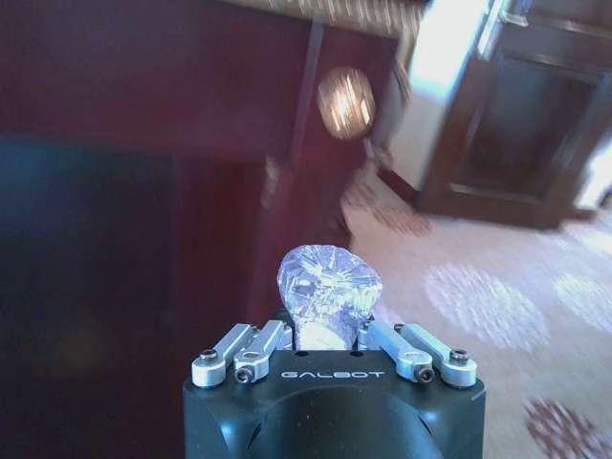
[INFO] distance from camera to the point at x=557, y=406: 1.0m
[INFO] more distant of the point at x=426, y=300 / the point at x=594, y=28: the point at x=594, y=28
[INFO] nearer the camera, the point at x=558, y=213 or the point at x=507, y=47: the point at x=507, y=47
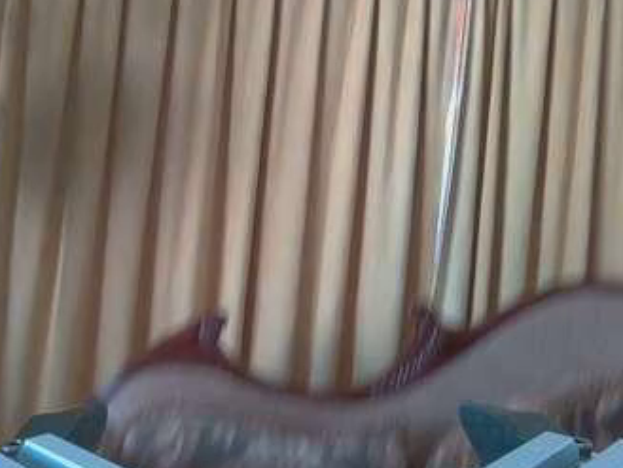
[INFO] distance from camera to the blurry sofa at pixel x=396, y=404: 2.0m
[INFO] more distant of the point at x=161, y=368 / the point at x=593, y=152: the point at x=593, y=152
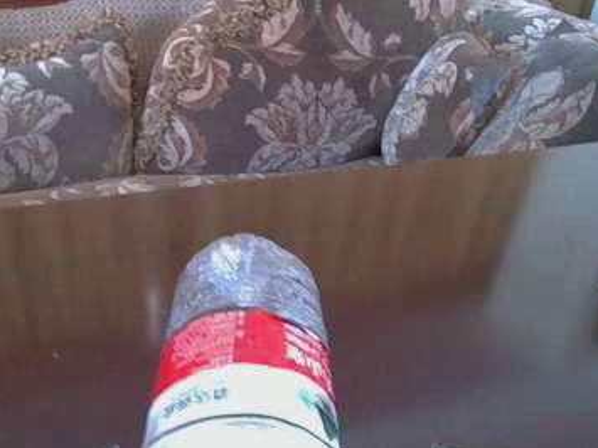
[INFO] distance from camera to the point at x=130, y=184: 1.3m
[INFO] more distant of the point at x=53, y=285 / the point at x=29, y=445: the point at x=53, y=285
